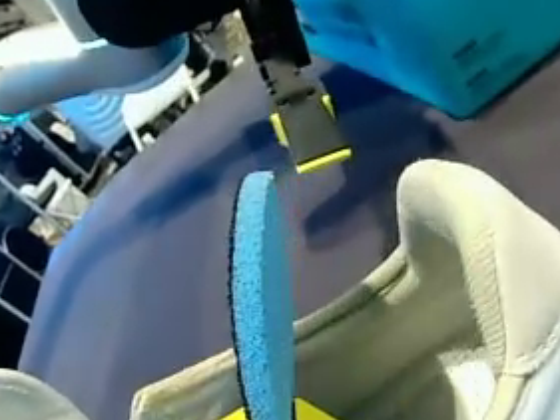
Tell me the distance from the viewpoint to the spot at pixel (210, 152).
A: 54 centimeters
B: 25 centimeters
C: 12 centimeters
A
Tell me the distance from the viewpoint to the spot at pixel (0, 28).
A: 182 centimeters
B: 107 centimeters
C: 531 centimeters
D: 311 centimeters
C
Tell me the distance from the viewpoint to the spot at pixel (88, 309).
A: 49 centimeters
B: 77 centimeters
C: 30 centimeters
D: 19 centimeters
A
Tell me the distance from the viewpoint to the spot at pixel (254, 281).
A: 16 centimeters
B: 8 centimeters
B
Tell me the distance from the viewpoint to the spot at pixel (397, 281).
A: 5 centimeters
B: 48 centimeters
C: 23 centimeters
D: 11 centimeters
D
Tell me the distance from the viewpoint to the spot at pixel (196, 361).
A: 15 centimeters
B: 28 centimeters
B
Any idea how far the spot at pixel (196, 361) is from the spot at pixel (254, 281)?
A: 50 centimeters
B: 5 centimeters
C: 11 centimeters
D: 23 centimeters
D
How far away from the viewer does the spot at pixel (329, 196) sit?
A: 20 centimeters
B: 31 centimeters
B
